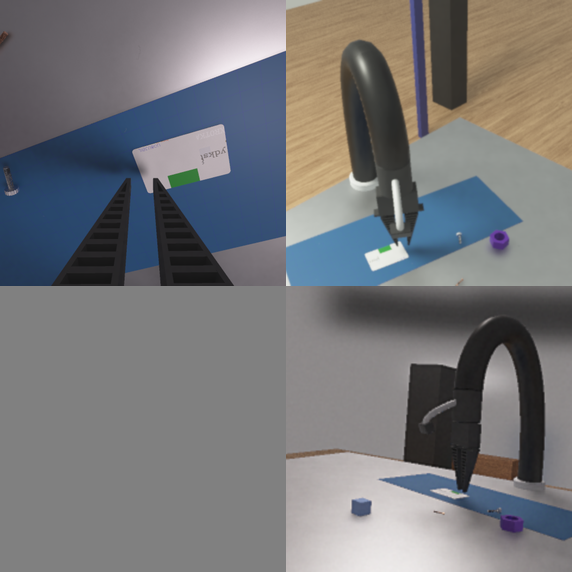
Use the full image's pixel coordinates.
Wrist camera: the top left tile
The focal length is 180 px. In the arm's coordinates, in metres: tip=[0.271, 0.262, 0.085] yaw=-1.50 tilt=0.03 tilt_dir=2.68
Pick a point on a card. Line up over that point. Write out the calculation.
Card: at (184, 158)
Spot straight below the gripper: (142, 173)
Offset right in the image ≈ 0.041 m
Offset up in the image ≈ 0.017 m
Image right, in the arm's axes = (cos(yaw), sin(yaw)) = (cos(-1.50), sin(-1.50)) = (0.071, -0.997)
Image up, in the arm's axes = (-sin(yaw), cos(yaw)) = (0.997, 0.071)
Move = offset right * image right + offset up * image up = 0.041 * (0.071, -0.997) + 0.017 * (0.997, 0.071) = (0.020, -0.040) m
Goal = tip + move = (0.271, 0.262) + (0.020, -0.040) = (0.291, 0.222) m
Distance to move = sqrt(0.020^2 + (-0.040)^2) = 0.045 m
Already lined up (within 0.02 m)? 0.045 >= 0.02, so no
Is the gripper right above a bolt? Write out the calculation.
Bolt: at (11, 186)
Spot straight below the gripper: (142, 173)
Offset right in the image ≈ -0.130 m
Offset up in the image ≈ -0.011 m
Image right, in the arm's axes = (cos(yaw), sin(yaw)) = (cos(-1.50), sin(-1.50)) = (0.071, -0.997)
Image up, in the arm's axes = (-sin(yaw), cos(yaw)) = (0.997, 0.071)
Move = offset right * image right + offset up * image up = -0.130 * (0.071, -0.997) + (-0.011) * (0.997, 0.071) = (-0.020, 0.129) m
Goal = tip + move = (0.271, 0.262) + (-0.020, 0.129) = (0.251, 0.391) m
Distance to move = sqrt((-0.020)^2 + 0.129^2) = 0.131 m
Lined up (within 0.02 m)? 0.131 >= 0.02, so no
